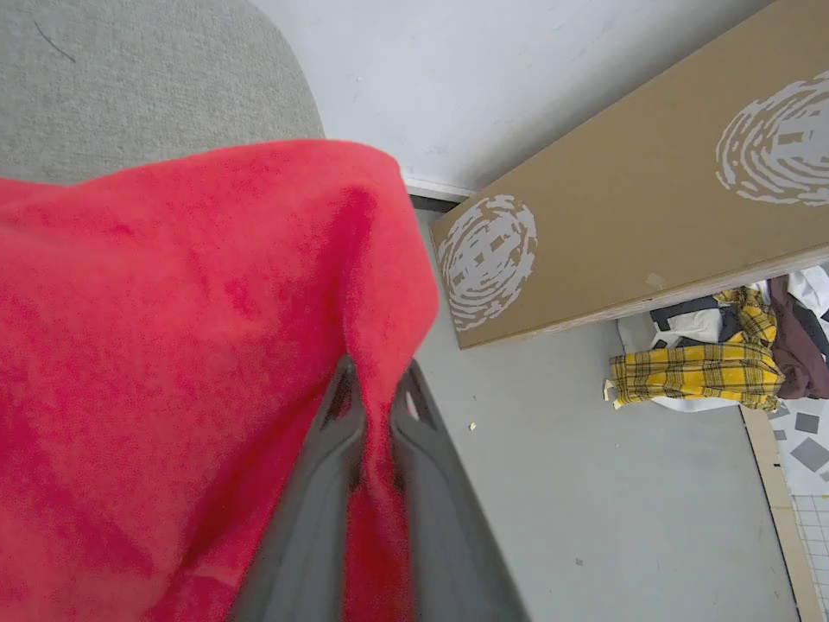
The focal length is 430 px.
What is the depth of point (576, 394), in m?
0.846
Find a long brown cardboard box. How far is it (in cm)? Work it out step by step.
Pixel: (692, 172)
Endpoints: (667, 69), (725, 287)
Span in the image = √((725 − 667)² + (287 − 69)²) = 226 px
True span ≈ 23.5 cm
Distance = focal length × true span / span in the image = 430 × 23.5 / 226 = 44.7 cm
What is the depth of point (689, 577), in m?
0.870
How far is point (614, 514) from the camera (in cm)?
81.6
